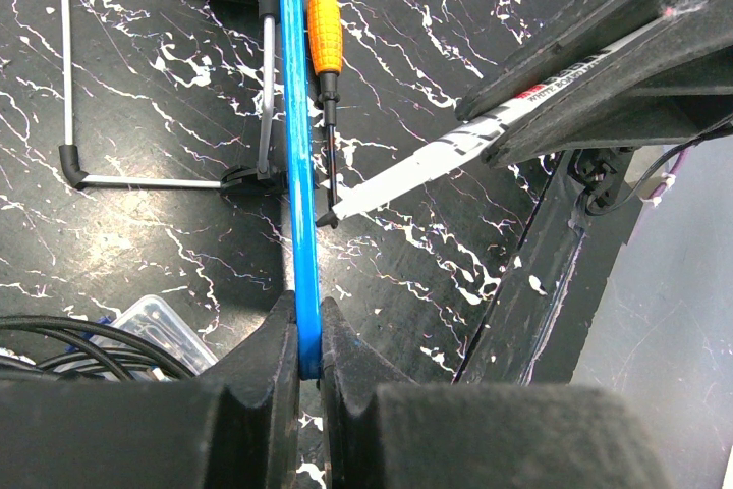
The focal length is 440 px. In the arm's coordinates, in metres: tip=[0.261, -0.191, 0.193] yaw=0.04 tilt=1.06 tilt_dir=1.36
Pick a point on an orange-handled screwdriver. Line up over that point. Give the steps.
Orange-handled screwdriver: pixel (326, 41)
Where the gripper would land: (212, 303)
Offset right in the image: about 0.072 m
Offset up in the image: about 0.197 m
Image right, in the arm's axes = (cos(yaw), sin(yaw)) = (cos(0.04), sin(0.04)) = (0.999, 0.040)
Image up, in the arm's axes = (-sin(yaw), cos(yaw)) = (-0.040, 0.999)
Move = offset right * image right + offset up * image up = 0.072 * (0.999, 0.040) + 0.197 * (-0.040, 0.999) = (0.064, 0.200) m
Goal = tip + move = (0.261, -0.191) + (0.064, 0.200) = (0.325, 0.009) m
Distance to move = sqrt(0.064^2 + 0.200^2) = 0.210 m
Already lined up (within 0.02 m)? 0.210 >= 0.02, so no
